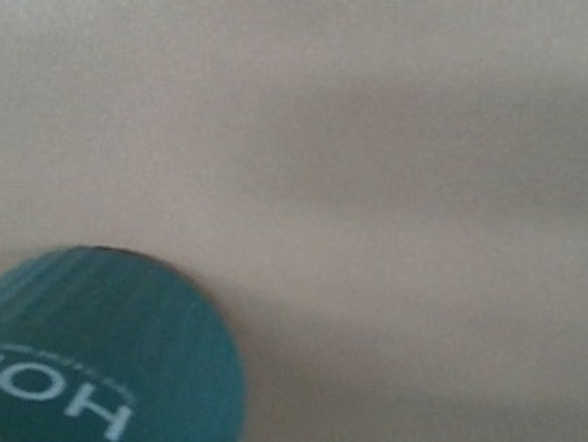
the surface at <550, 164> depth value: 0.190 m
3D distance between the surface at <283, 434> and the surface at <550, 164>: 0.092 m
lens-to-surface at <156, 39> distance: 0.188 m
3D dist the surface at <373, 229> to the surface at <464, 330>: 0.033 m
